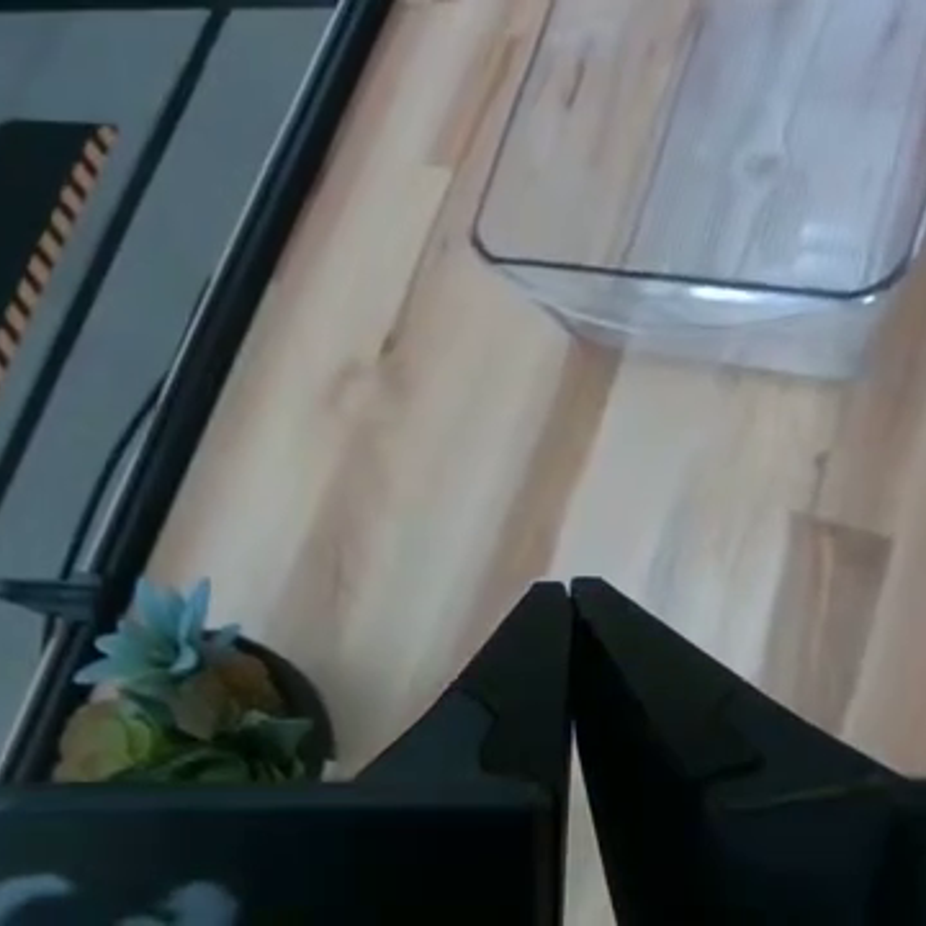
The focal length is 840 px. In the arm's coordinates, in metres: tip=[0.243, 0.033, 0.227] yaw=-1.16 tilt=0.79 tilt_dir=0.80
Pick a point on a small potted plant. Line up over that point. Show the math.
Small potted plant: pixel (201, 716)
Where the gripper would land: (742, 734)
Offset right in the picture ≈ -0.179 m
Offset up in the picture ≈ 0.004 m
Picture right, in the arm's axes = (cos(yaw), sin(yaw)) = (cos(-1.16), sin(-1.16)) = (0.399, -0.917)
Picture up, in the arm's axes = (-sin(yaw), cos(yaw)) = (0.917, 0.399)
Move = offset right · picture right + offset up · picture up = -0.179 · (0.399, -0.917) + 0.004 · (0.917, 0.399) = (-0.068, 0.166) m
Goal = tip + move = (0.243, 0.033) + (-0.068, 0.166) = (0.175, 0.199) m
Length of the move = √((-0.068)² + 0.166²) = 0.179 m
Already lined up (within 0.02 m)? 0.179 ≥ 0.02, so no
